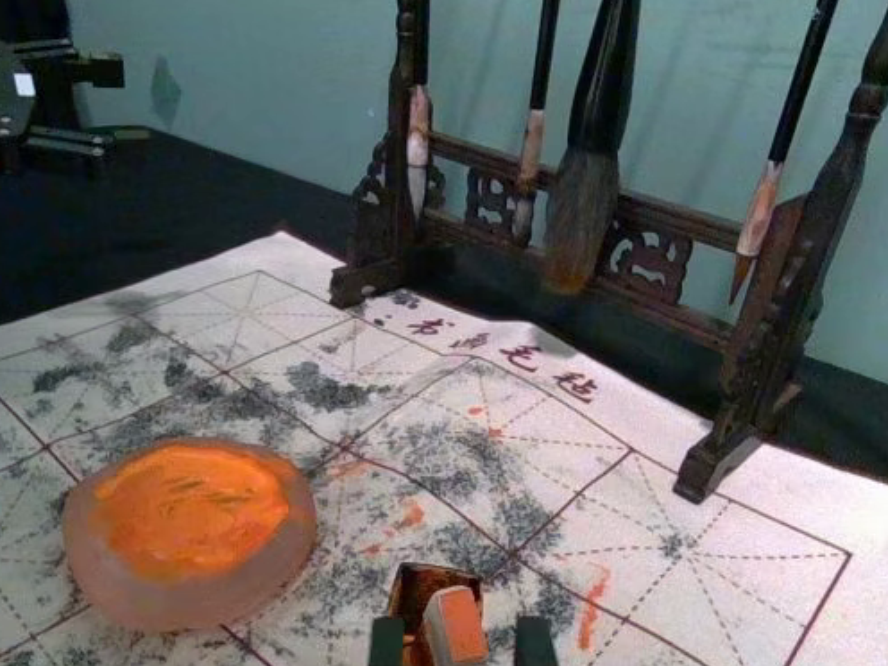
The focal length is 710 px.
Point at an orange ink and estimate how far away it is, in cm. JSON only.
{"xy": [183, 512], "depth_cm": 27.8}
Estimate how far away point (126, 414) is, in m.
0.35
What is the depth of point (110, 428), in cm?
34.3
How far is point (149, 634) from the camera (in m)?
0.25
